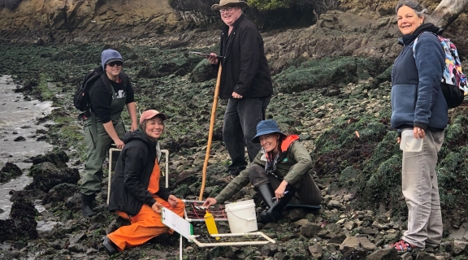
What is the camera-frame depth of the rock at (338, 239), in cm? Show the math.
Edge pixels: (328, 242), (346, 236)
Physical size parallel to the image plane ≈ 17.0 cm
Apparent size = √((346 − 328)² + (242 − 236)²) = 19 px
Focal length ≈ 630 px
Distance = focal length × physical size ÷ apparent size = 630 × 17.0 ÷ 19 = 563.7 cm
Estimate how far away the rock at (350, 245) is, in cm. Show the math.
Edge pixels: (339, 245), (359, 245)
Physical size parallel to the image plane ≈ 17.7 cm
Apparent size = 359 − 339 = 20 px
Distance = focal length × physical size ÷ apparent size = 630 × 17.7 ÷ 20 = 557.5 cm
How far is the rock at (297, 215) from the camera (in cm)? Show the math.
Edge pixels: (287, 217), (304, 211)
Physical size parallel to the image plane ≈ 18.6 cm
Apparent size = √((304 − 287)² + (217 − 211)²) = 18 px
Distance = focal length × physical size ÷ apparent size = 630 × 18.6 ÷ 18 = 651.0 cm
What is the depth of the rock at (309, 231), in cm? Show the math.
Edge pixels: (299, 229), (321, 229)
Physical size parallel to the image plane ≈ 20.5 cm
Apparent size = 321 − 299 = 22 px
Distance = focal length × physical size ÷ apparent size = 630 × 20.5 ÷ 22 = 587.0 cm
